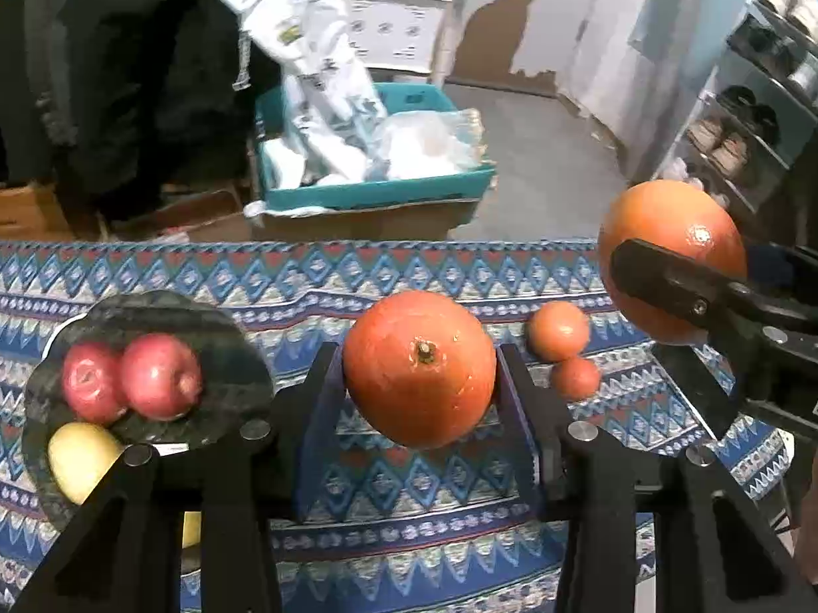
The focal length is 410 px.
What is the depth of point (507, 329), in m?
0.425
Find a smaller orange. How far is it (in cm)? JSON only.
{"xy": [557, 327], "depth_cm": 38.4}
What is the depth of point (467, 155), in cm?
62.3
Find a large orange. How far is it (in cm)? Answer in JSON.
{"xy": [668, 214], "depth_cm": 12.5}
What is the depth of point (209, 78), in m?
0.526
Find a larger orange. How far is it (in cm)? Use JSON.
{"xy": [416, 354], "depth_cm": 10.0}
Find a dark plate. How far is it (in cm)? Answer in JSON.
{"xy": [239, 390], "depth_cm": 31.3}
